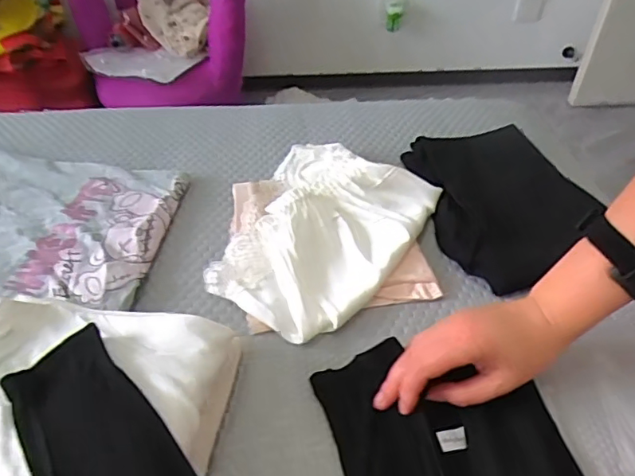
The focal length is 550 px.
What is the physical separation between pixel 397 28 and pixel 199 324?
184.9 centimetres

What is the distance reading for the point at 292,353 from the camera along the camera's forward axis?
0.495 meters

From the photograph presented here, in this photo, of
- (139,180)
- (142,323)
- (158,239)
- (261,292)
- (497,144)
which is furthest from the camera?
(497,144)

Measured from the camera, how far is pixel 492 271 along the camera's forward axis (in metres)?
0.540

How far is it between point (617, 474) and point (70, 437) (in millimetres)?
399

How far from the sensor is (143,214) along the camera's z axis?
600 mm

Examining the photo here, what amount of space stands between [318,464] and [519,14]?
2159 millimetres

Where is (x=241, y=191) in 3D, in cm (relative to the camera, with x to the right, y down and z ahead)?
(-8.5, -5.2, 61.3)

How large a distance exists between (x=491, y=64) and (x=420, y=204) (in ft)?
6.045

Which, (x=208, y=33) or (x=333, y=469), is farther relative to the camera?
(x=208, y=33)

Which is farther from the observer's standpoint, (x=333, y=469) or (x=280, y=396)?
(x=280, y=396)

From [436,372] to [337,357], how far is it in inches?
4.34

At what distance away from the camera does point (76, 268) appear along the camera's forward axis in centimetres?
54.1

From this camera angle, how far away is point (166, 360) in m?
0.406

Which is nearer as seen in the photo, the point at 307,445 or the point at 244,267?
the point at 307,445

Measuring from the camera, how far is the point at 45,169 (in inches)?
25.89

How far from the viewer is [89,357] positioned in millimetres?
398

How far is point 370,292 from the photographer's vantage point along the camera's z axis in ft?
1.739

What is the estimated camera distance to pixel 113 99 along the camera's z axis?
1519mm

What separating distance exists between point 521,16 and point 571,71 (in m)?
0.293

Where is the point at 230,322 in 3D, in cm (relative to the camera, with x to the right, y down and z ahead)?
(-8.4, 8.2, 53.2)

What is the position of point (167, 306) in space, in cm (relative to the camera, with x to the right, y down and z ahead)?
(-14.5, 6.7, 53.2)

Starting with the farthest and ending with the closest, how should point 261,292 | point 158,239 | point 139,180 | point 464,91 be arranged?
point 464,91
point 139,180
point 158,239
point 261,292
